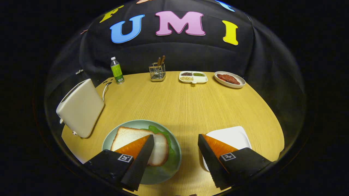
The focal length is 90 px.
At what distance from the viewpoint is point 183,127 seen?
232mm

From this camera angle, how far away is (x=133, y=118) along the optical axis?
10.34 inches

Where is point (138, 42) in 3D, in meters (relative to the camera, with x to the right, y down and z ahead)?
(-0.281, -0.495, 0.466)

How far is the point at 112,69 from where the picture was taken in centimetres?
42.3

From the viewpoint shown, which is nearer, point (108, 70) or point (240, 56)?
point (240, 56)

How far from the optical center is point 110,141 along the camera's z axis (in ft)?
0.50

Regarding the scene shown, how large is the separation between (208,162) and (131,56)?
77.4cm

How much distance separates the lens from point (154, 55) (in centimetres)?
55.1

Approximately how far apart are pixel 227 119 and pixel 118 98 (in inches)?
17.62

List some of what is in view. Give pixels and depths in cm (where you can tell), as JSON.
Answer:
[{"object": "bread slice", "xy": [128, 136], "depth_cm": 16.6}, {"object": "toaster", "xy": [81, 107]}, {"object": "white tray", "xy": [234, 136], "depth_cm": 18.4}, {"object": "plate", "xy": [174, 152], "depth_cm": 16.0}, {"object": "greens", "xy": [168, 141]}]

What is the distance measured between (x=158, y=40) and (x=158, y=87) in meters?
0.41

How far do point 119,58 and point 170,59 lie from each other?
1.414 feet

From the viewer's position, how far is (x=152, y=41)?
473mm

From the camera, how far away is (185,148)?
7.23 inches

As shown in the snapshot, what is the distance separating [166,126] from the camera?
23.8cm

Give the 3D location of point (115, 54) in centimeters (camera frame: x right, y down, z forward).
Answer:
(-51.4, -45.2, 50.8)

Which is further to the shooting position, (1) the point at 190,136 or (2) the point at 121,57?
(2) the point at 121,57

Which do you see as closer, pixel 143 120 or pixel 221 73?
pixel 143 120
